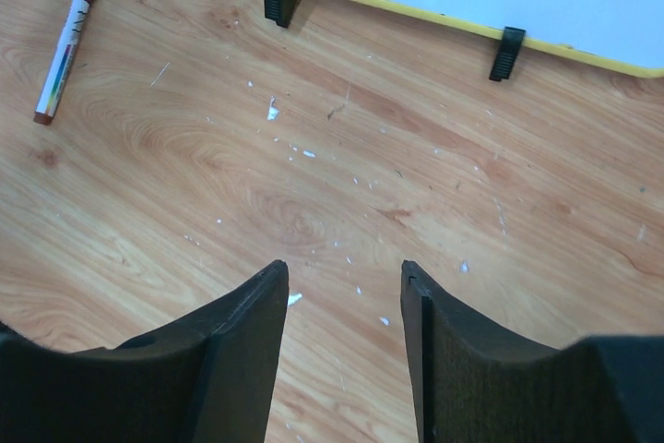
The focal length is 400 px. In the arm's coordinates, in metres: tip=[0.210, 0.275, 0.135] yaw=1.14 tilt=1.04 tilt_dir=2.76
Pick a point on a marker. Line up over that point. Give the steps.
Marker: pixel (65, 34)
Spot straight below the gripper: (365, 278)
Gap right in the picture ≈ -0.224 m
Gap up in the picture ≈ 0.179 m
Picture right, in the arm's axes = (cos(yaw), sin(yaw)) = (cos(1.14), sin(1.14)) = (0.418, 0.909)
Picture up, in the arm's axes = (-sin(yaw), cos(yaw)) = (-0.909, 0.418)
Move = gap right × picture right + gap up × picture up = -0.224 × (0.418, 0.909) + 0.179 × (-0.909, 0.418) = (-0.256, -0.129) m
New position = tip + move = (0.210, 0.275) + (-0.256, -0.129) = (-0.046, 0.146) m
Length of the move = √((-0.256)² + (-0.129)²) = 0.287 m
Lined up already (within 0.02 m)? 0.287 ≥ 0.02, so no
